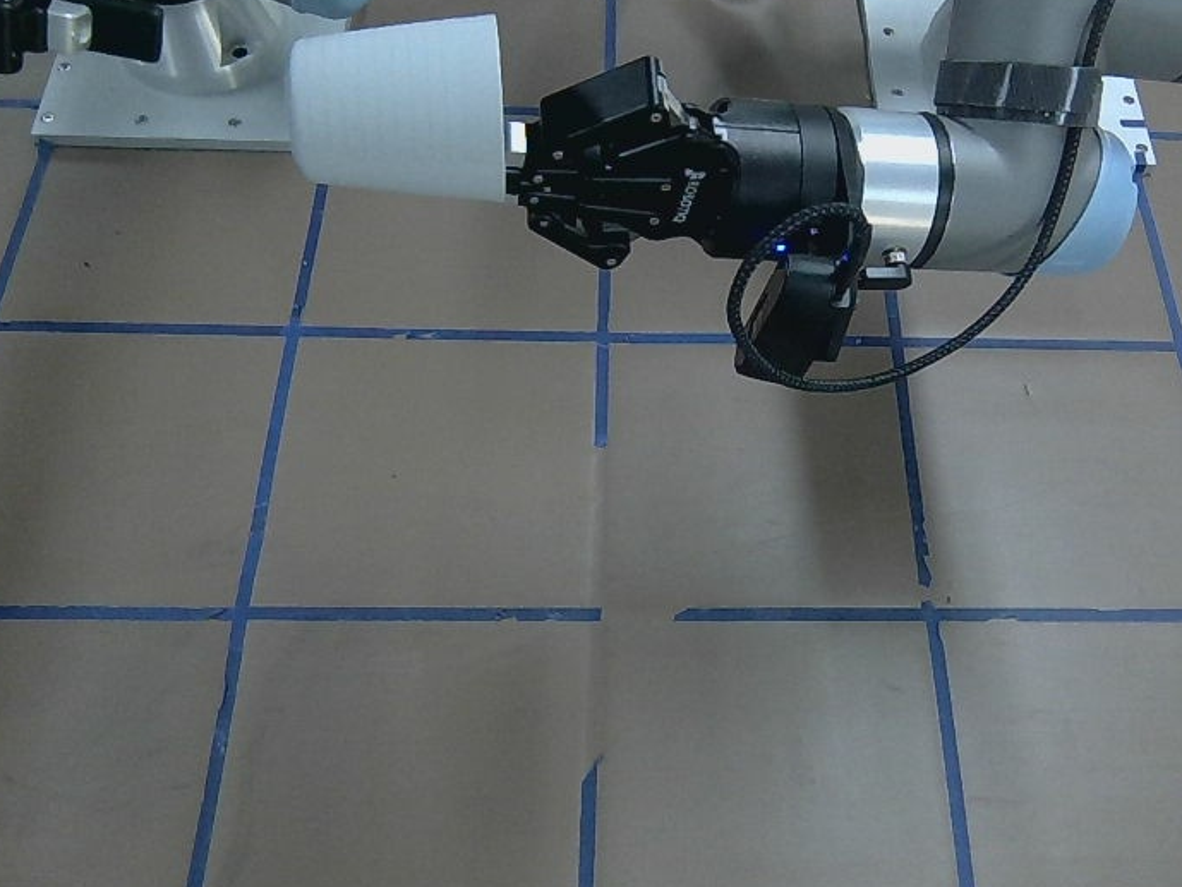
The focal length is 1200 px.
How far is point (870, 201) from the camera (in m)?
0.549
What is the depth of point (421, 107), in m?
0.477
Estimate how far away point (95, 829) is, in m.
0.766
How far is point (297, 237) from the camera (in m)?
1.003
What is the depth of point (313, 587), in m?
0.852
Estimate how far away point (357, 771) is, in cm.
79.1
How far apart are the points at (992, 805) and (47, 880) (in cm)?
60.7
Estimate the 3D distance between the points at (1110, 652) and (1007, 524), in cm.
11.7
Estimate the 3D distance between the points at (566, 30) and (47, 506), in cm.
62.5
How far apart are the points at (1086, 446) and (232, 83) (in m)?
0.799
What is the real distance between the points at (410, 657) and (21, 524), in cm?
30.6
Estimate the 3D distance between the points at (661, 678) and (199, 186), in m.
0.594
